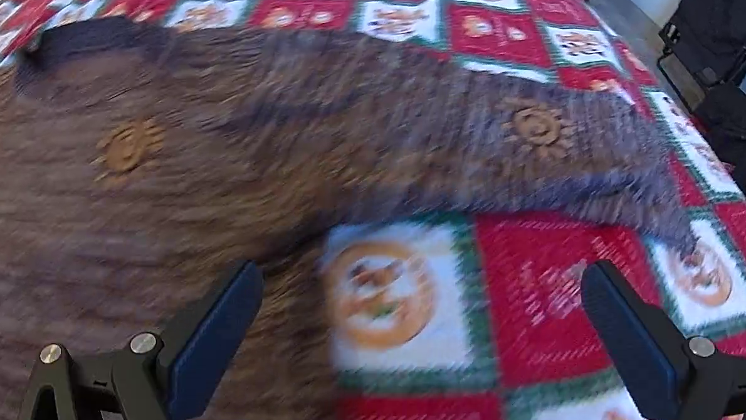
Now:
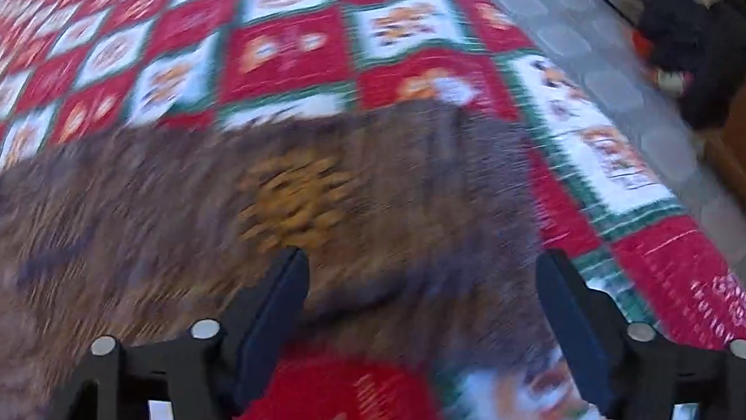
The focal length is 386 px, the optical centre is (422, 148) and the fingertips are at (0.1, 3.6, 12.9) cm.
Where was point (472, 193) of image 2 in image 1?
[644, 153]
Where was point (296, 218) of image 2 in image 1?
[544, 138]
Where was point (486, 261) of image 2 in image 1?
[657, 188]
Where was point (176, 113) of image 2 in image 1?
[418, 45]
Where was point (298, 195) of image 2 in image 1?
[543, 124]
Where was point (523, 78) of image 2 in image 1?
[658, 104]
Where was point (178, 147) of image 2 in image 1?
[432, 69]
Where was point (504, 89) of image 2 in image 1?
[648, 107]
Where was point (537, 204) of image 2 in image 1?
[674, 173]
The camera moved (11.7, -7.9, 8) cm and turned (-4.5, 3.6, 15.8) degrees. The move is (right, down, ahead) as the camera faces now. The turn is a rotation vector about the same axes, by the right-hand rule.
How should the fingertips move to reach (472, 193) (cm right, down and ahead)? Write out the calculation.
In image 1: (644, 153)
Lens distortion: too large to triangulate
Depth by eye: about 17.7 cm
Right of the camera = (x - centre x) * depth / focal length = (472 - 422) * 17.7 / 386 = 2.3 cm
Down from the camera = (y - centre y) * depth / focal length = (193 - 148) * 17.7 / 386 = 2.1 cm
From the fingertips = (right, down, depth) - fingertips = (2.3, 2.1, 17.7) - (0.1, 3.6, 12.9) = (2.2, -1.5, 4.8) cm
Between the fingers? no
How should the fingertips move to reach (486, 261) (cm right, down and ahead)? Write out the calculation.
In image 1: (657, 188)
Lens distortion: significant, but it mostly cancels in the depth
Without the rotation = (657, 188) rotated by (4.5, -3.6, -15.8) degrees = (623, 97)
Parallax in y = 97 - 261 = -164 px
Pixels from centre = 97 - 148 = -51 px
Depth = (focal length * move down - pixels from centre * move ahead) / parallax = (386 * (-7.9) - (-51) * 8) / (-164) = (-3049.4 - (-408)) / (-164) = -2641.4 / (-164) = 16.1 cm
Right of the camera: about 2.8 cm
Down from the camera: about 4.9 cm
From the fingertips = (right, down, depth) - fingertips = (2.8, 4.9, 16.1) - (0.1, 3.6, 12.9) = (2.7, 1.3, 3.2) cm
Between the fingers? no
